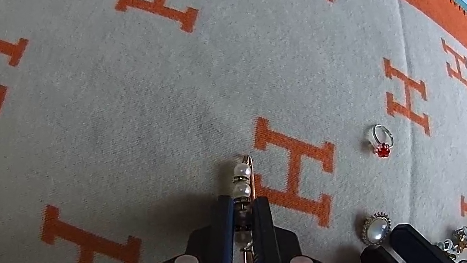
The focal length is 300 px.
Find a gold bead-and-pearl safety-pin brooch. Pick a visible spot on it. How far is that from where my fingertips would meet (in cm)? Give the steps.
Where the fingertips would meet: at (236, 209), depth: about 13.1 cm
Gold bead-and-pearl safety-pin brooch: at (242, 193), depth: about 12.9 cm
Forward = object depth - fingertip depth = 12.9 - 13.1 = -0.2 cm
Right of the fingertips: about 0.3 cm
Down from the fingertips: about -0.8 cm
Total distance = sqrt(forward^2 + right^2 + down^2) = sqrt((-0.2)^2 + 0.3^2 + (-0.8)^2) = 0.9 cm
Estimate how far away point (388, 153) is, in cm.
16.1
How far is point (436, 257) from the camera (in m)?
0.119
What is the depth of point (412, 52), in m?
0.202
